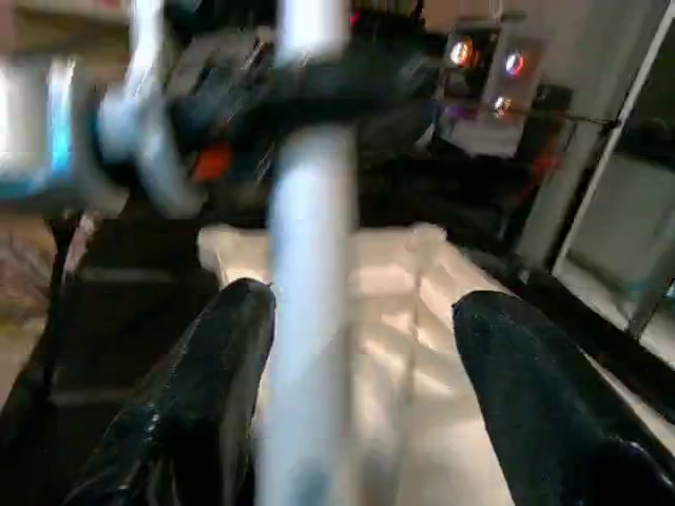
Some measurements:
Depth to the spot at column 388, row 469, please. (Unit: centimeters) ~31.3 centimeters
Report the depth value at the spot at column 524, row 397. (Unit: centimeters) ~7.6 centimeters
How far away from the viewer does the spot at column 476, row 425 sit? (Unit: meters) ~0.364 meters
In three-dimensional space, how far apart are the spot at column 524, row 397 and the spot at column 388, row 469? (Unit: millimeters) ~273 millimeters
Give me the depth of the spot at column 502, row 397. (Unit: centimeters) ~8.2 centimeters
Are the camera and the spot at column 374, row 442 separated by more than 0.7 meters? No
